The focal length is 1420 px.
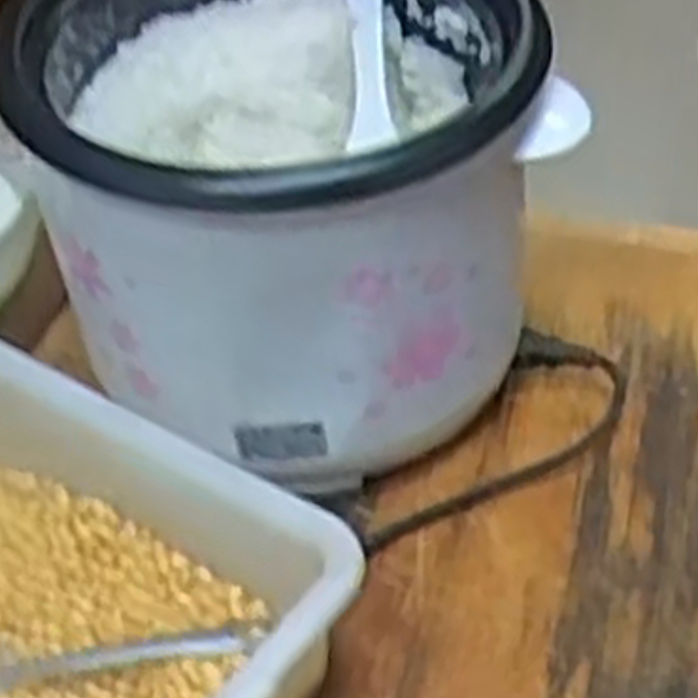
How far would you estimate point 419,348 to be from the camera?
781 millimetres

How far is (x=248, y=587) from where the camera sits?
0.74m

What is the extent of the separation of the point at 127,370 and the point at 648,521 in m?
0.31

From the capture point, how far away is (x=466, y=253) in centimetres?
75.0

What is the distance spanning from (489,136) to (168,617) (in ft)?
0.96

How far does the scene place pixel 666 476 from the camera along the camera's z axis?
0.84 metres

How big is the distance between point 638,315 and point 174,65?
32.5 cm

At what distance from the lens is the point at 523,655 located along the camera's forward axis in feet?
2.42

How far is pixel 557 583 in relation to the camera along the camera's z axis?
777 millimetres

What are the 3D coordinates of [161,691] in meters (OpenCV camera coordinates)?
(-0.094, 0.172, 0.709)

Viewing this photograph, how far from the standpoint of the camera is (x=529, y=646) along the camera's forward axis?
743 mm

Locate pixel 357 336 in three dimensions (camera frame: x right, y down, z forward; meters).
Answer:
(0.005, -0.006, 0.773)

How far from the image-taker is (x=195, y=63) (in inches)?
33.95

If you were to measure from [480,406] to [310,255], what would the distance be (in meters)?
0.15

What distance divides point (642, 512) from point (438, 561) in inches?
4.88

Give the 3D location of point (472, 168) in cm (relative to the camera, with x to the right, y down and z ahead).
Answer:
(6.2, -8.7, 71.2)

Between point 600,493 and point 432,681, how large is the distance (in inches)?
6.73

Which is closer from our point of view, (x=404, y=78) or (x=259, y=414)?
(x=259, y=414)

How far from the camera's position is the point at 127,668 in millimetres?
727
